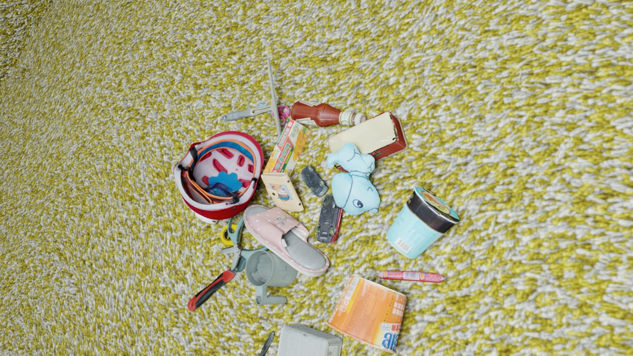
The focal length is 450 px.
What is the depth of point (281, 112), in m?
1.258
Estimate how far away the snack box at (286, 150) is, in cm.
116.2
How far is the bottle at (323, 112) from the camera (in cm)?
113.1
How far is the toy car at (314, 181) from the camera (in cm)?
112.2
